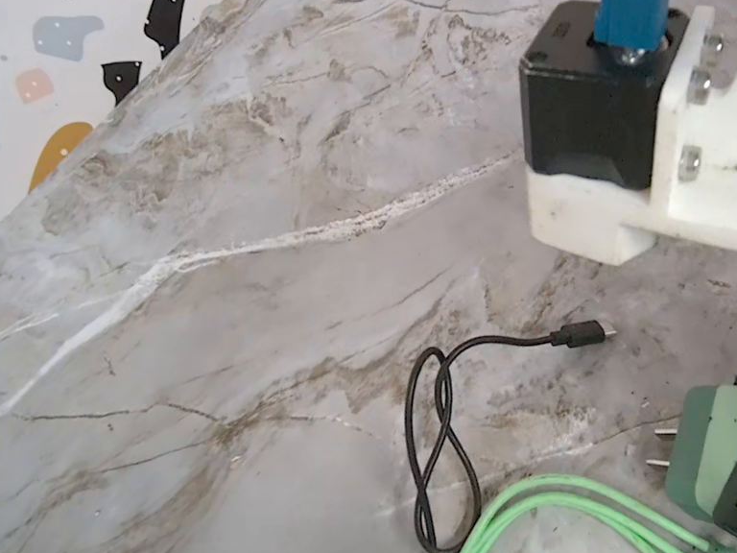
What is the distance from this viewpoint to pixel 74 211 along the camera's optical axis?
400mm

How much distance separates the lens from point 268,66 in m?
0.42

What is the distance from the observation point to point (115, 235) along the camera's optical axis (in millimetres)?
379

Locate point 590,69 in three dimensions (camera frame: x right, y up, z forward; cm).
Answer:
(4.4, 3.8, 12.3)

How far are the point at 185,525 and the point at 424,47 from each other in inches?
10.48

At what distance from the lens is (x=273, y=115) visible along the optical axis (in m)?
0.39

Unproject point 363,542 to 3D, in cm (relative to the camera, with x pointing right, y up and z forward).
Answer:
(0.0, -9.5, 24.8)

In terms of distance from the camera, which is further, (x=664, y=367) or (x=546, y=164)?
(x=664, y=367)

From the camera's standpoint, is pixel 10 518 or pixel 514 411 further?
pixel 10 518

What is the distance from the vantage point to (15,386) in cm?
34.5

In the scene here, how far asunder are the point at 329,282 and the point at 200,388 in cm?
7.1

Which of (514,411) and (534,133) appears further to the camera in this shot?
(514,411)

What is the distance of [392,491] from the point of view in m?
0.25

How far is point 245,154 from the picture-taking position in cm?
38.3

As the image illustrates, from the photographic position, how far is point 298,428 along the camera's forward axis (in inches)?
11.12

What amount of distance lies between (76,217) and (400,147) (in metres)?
0.18

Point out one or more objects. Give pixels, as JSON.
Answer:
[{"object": "black USB cable", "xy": [436, 431]}]

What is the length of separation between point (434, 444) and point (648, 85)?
0.570ft
